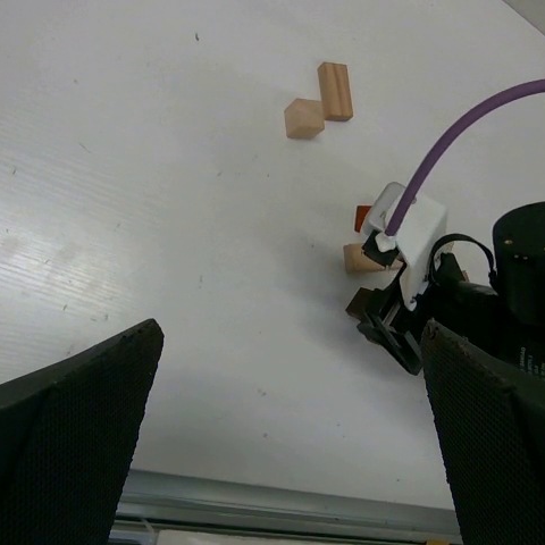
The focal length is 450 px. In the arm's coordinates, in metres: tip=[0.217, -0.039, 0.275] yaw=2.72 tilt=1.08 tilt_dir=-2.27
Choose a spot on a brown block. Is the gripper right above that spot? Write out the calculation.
Brown block: at (333, 74)
Where the gripper would land: (154, 330)
Error right in the image: about 0.163 m
Error up in the image: about 0.274 m
Image right, in the arm's axes = (cos(yaw), sin(yaw)) = (cos(2.72), sin(2.72)) = (-0.912, 0.409)
Image up, in the arm's axes = (-sin(yaw), cos(yaw)) = (-0.409, -0.912)
Move = error right * image right + error up * image up = 0.163 * (-0.912, 0.409) + 0.274 * (-0.409, -0.912) = (-0.261, -0.183) m
New position = tip + move = (0.217, -0.039) + (-0.261, -0.183) = (-0.044, -0.222) m
Distance to move = sqrt((-0.261)^2 + (-0.183)^2) = 0.319 m
Lined up (within 0.02 m)? 0.319 >= 0.02, so no
